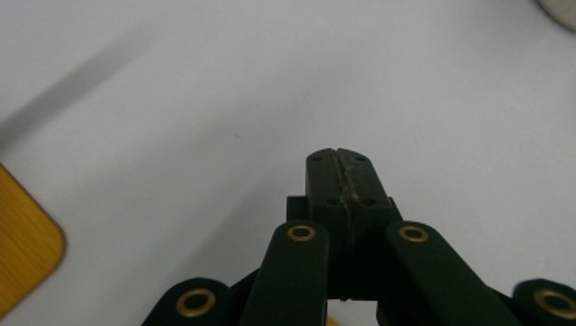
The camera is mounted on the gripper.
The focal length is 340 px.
Next: point (230, 181) or point (551, 44), which is closer to the camera?
Point (230, 181).
How far into the scene is point (543, 237), counting from the camera?
About 15.8 cm.
depth of point (285, 268)
About 6.2 cm.
